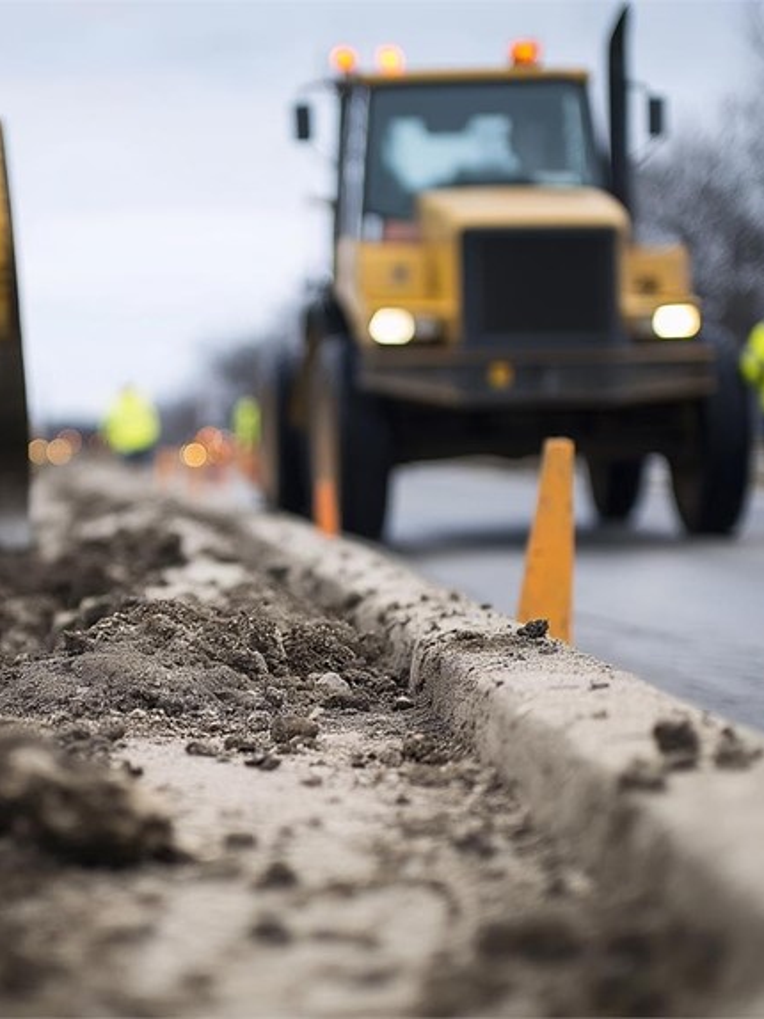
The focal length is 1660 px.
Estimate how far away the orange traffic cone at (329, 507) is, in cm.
1052.3
